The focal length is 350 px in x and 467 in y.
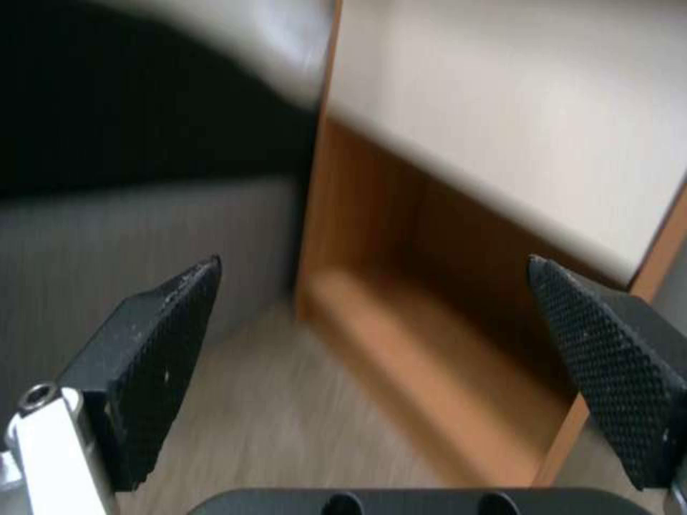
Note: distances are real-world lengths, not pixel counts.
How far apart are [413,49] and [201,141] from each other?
264 millimetres

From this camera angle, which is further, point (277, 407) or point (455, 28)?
point (277, 407)

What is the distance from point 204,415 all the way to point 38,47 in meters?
0.314

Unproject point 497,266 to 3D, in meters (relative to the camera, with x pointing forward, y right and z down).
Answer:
(0.629, 0.276, 0.013)

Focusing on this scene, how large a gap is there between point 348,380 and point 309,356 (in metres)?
0.064

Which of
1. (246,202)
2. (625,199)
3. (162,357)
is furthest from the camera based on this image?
(246,202)

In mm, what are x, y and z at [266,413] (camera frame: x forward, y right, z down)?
(427, -96, 145)

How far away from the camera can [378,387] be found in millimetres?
468

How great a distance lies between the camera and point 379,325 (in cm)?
51.9

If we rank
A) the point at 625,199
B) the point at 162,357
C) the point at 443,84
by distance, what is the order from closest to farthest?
the point at 162,357 → the point at 625,199 → the point at 443,84

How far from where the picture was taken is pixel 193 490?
1.143ft

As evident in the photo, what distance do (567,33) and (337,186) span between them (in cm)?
36.0

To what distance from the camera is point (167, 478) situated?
0.352m

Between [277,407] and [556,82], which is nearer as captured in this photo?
[556,82]

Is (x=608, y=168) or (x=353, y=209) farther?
(x=353, y=209)

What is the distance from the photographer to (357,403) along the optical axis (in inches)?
18.24

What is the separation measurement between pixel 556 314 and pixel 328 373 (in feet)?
1.352

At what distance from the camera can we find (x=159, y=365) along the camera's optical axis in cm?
8.2

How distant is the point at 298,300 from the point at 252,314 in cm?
7.4

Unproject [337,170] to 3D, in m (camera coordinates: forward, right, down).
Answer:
(0.559, -0.011, -0.104)

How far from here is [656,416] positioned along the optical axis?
0.073 meters

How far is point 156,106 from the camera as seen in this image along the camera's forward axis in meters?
0.379

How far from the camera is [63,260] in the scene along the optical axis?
35.1cm
